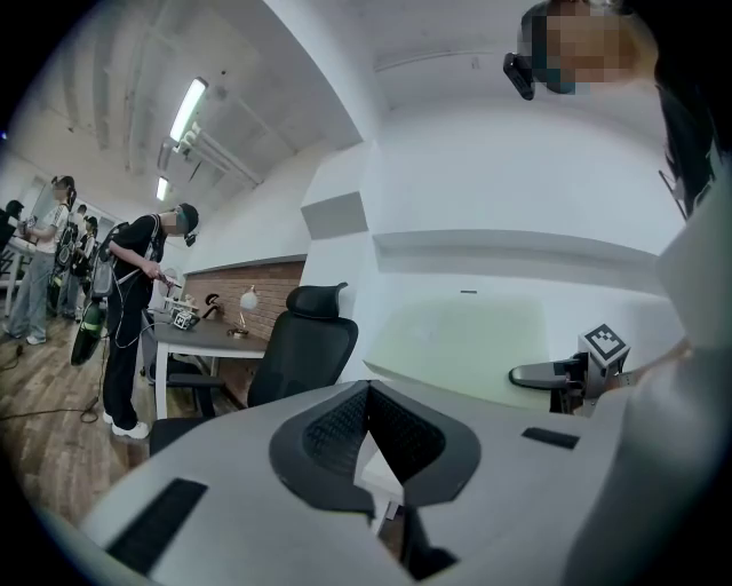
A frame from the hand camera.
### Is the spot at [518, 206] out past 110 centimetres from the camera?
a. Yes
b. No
b.

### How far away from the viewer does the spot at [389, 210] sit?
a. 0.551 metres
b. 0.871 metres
b.

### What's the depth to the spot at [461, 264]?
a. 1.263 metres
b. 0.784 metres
b.

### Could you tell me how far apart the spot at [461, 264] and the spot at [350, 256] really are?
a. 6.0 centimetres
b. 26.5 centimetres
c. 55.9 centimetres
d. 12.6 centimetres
c.

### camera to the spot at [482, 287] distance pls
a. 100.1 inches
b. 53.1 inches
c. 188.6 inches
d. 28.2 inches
d.

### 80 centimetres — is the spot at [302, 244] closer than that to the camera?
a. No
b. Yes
a.

